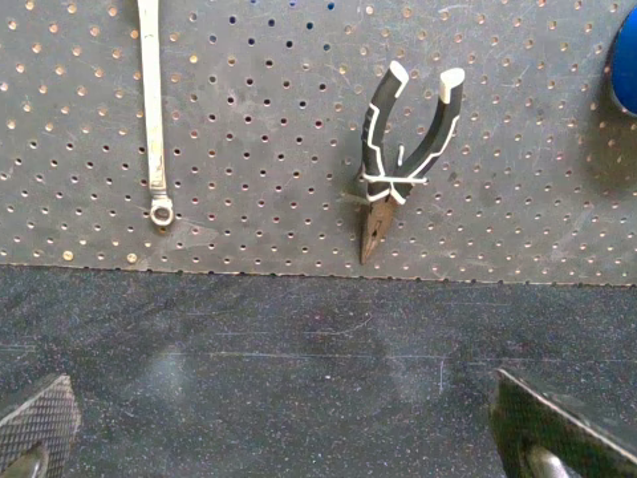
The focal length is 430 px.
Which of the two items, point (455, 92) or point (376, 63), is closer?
point (455, 92)

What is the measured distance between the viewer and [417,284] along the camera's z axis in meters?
0.384

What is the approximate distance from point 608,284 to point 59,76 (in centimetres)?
49.1

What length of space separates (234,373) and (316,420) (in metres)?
0.061

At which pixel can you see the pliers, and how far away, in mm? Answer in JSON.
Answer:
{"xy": [433, 142], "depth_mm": 289}

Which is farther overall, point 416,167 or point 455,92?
point 416,167

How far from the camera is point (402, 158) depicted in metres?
0.338

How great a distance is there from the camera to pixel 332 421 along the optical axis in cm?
26.1

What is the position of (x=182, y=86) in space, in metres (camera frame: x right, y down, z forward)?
(-0.097, -0.108, 0.296)

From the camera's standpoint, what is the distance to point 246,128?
315 mm

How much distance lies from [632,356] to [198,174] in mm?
353

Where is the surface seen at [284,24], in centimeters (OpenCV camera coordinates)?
(-2.3, -14.4, 28.7)

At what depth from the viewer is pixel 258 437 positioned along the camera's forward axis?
245 mm

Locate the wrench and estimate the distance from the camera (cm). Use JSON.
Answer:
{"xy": [154, 108], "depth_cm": 29.6}

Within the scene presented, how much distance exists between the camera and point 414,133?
1.088 ft

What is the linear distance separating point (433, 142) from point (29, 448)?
268mm

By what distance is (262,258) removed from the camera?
1.204ft

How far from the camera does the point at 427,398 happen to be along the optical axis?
28.3 cm

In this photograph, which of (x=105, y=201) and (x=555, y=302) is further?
(x=555, y=302)
